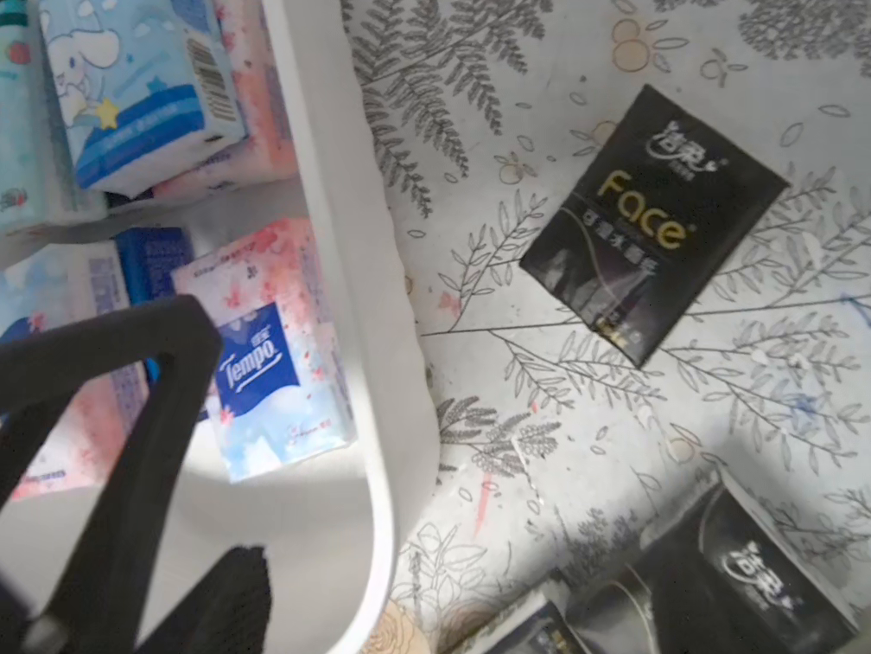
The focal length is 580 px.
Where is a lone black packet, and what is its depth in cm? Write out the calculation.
Pixel: (653, 223)
Opposite edges: (581, 176), (715, 277)
Size in the image = √((715 − 581)² + (277 − 176)²) = 168 px
Physical size ≈ 4.5 cm
Depth = focal length × physical size / size in the image = 580 × 4.5 / 168 = 15.5 cm
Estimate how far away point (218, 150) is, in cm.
19.0
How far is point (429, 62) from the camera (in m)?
0.210
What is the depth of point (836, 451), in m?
0.170
